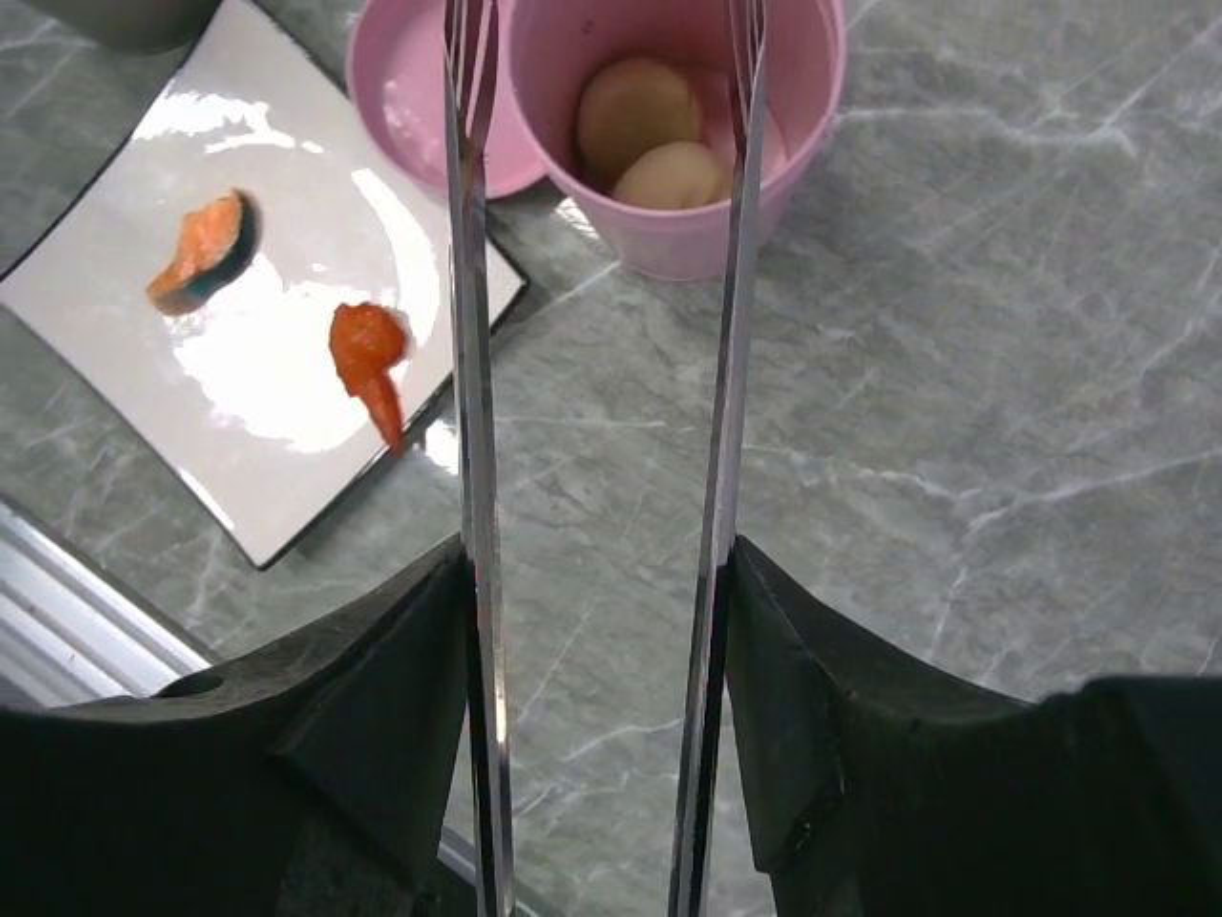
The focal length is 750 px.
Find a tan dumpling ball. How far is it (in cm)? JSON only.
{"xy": [638, 106], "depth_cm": 31.0}
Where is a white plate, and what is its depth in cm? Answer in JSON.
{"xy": [231, 390], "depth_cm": 40.7}
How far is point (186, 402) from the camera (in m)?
0.41
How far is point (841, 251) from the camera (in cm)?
37.9
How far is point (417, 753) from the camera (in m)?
0.10
